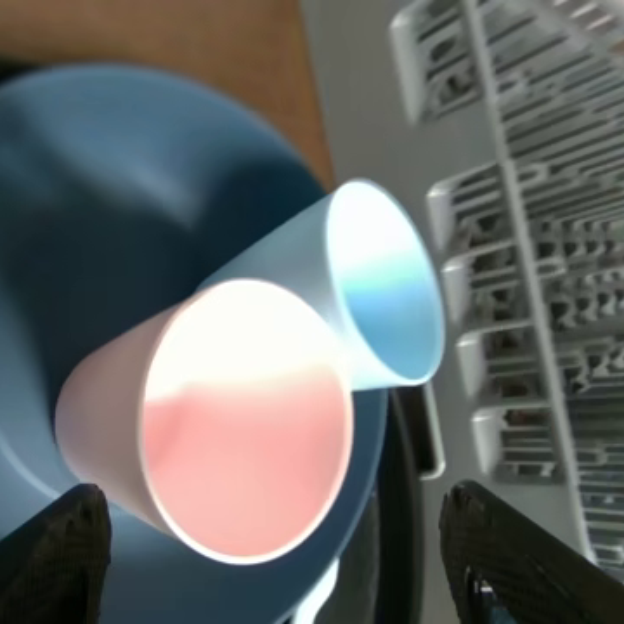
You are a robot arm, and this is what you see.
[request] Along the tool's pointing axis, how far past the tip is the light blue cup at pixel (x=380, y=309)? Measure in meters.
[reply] 0.137 m
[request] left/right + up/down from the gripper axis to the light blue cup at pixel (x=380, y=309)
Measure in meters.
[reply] right by 0.042 m and down by 0.027 m
